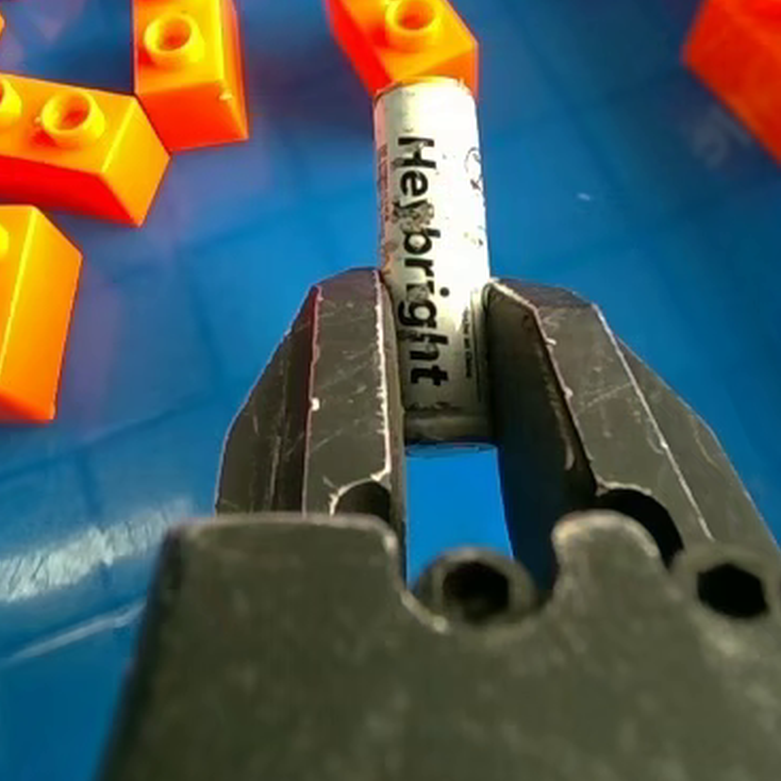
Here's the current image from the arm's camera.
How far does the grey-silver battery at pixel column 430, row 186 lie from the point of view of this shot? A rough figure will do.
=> ~4 inches.
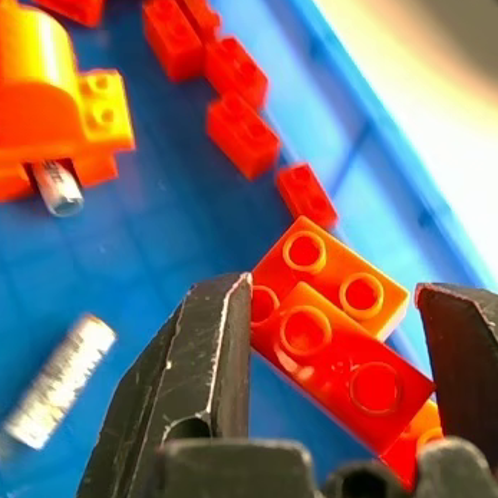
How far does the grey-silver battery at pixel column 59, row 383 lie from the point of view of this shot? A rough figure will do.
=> ~7 inches.
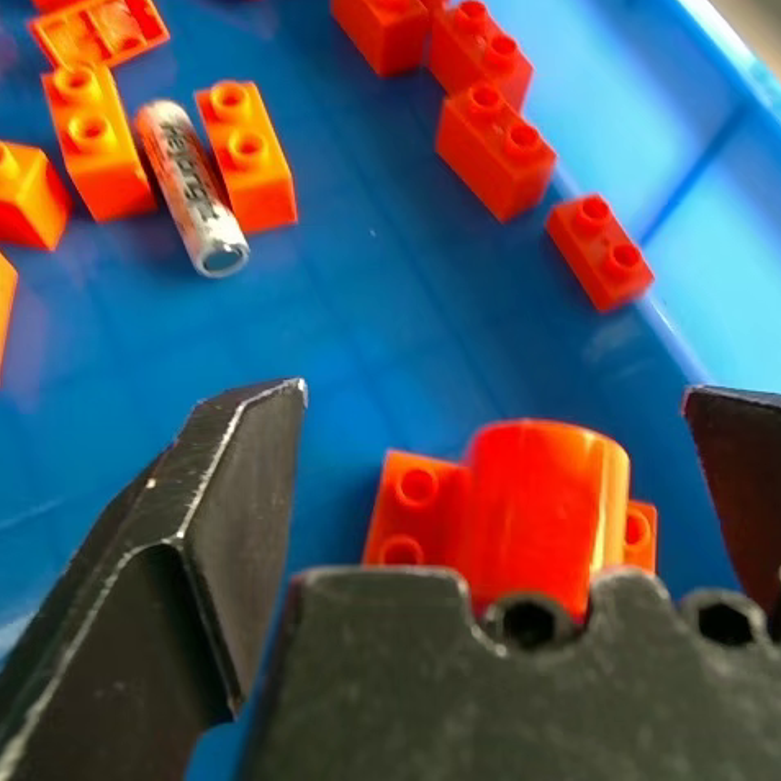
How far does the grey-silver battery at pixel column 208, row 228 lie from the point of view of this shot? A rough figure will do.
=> ~6 inches.
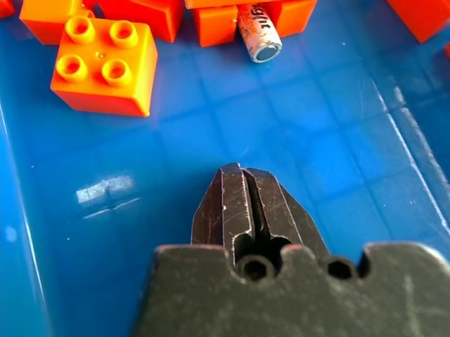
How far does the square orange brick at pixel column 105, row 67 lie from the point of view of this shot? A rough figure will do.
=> ~4 inches.
